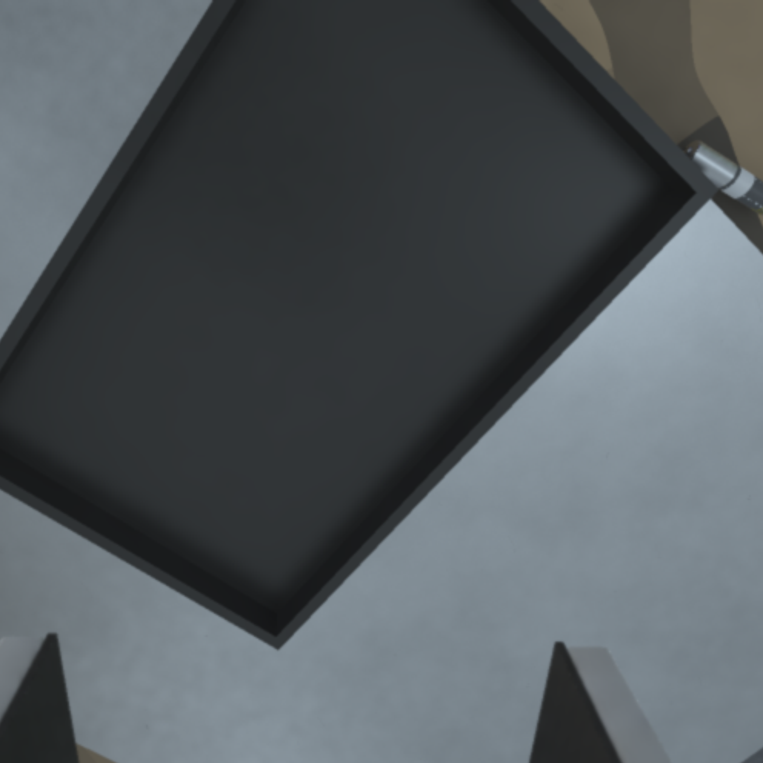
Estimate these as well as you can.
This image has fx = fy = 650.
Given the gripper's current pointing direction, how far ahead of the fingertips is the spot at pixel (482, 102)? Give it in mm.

224 mm.

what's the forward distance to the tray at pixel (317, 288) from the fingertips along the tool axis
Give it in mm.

222 mm.

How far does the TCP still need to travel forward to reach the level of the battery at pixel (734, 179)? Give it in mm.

220 mm.

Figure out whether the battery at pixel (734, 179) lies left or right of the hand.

Right.

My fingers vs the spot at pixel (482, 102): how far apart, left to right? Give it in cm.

Right: 6.6 cm.

